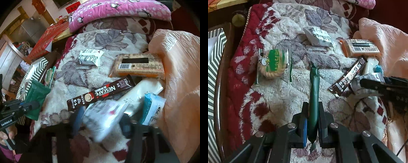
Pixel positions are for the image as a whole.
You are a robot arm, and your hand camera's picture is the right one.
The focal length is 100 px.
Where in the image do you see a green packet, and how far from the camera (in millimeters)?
(314, 97), 97 millimeters

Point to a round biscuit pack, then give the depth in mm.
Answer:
(273, 64), 161 mm

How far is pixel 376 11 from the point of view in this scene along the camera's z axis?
1.163ft

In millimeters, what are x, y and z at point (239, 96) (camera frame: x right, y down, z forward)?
(-126, 28, 162)

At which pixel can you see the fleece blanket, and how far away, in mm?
(282, 99), 172 mm

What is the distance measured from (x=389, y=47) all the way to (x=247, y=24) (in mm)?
465

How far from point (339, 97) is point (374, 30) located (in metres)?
0.259

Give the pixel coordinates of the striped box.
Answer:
[210,82]

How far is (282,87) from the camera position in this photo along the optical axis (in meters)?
0.180

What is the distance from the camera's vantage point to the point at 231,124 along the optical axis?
0.140 meters

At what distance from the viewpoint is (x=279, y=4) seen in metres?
0.261

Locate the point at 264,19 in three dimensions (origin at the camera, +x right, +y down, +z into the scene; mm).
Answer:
(-134, -187, 255)

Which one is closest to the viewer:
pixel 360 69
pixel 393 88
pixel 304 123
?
pixel 304 123

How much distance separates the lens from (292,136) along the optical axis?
0.242 feet

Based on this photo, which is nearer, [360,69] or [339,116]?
[339,116]

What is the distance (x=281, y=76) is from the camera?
6.66 inches

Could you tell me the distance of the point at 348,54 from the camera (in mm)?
255

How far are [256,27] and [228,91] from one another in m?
0.193

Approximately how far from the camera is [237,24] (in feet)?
1.251

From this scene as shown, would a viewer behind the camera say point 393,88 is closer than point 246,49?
Yes

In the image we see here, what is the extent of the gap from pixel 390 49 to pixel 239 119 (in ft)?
1.480
